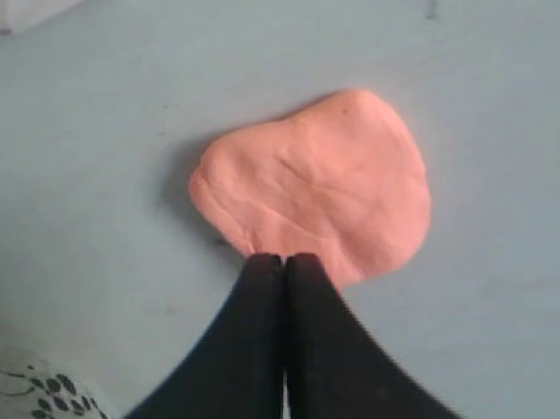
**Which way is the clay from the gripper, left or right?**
From what I can see, right.

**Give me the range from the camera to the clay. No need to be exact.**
Around 7 inches.

